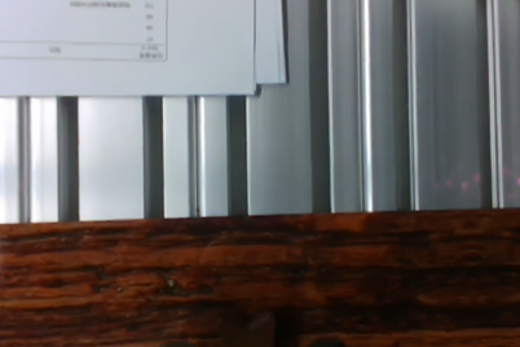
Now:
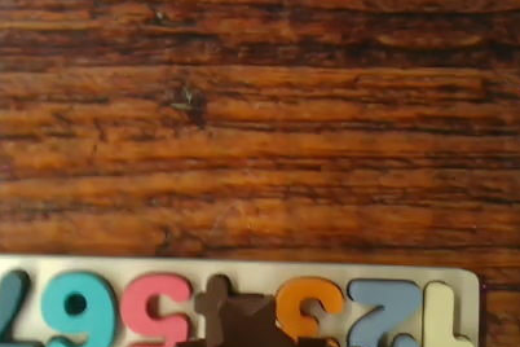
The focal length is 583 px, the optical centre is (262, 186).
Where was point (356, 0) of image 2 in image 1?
[389, 257]
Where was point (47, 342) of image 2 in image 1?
out of view
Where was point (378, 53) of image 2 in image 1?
[417, 314]
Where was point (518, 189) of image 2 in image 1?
out of view
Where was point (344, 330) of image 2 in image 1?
out of view
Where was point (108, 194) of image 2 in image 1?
out of view
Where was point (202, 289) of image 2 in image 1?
out of view
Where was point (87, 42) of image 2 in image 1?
[89, 318]
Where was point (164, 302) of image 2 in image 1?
out of view
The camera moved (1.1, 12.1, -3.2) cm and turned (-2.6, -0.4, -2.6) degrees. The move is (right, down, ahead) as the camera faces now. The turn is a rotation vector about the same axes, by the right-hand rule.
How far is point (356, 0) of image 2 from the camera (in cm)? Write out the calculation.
Match in image 1: (389, 257)
Lens distortion: small
With the camera's turn undone = (389, 257) rotated by (2.6, 0.4, 2.6) degrees = (390, 236)
Parallax in y = 236 - 0 = 236 px
Pixels from centre = 236 - 186 = 50 px
Depth = (focal length * move down - pixels from centre * move ahead) / parallax = (583 * 12.1 - 50 * (-3.2)) / 236 = (7054.3 - (-160)) / 236 = 7214.3 / 236 = 30.6 cm
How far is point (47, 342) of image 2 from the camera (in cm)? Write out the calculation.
Match in image 1: out of view, so can't triangulate
Estimated depth ~ 30.1 cm
